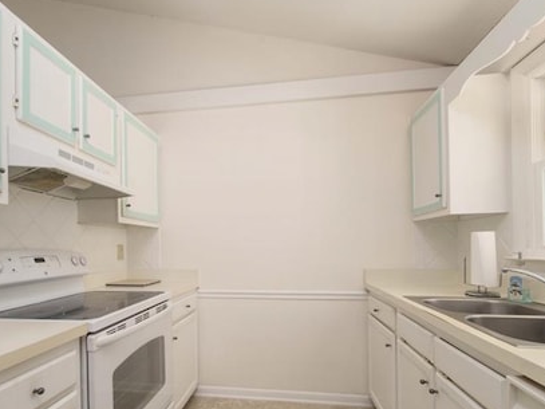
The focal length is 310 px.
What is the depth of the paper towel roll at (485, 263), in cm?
157.7
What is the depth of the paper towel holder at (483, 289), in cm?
169.7
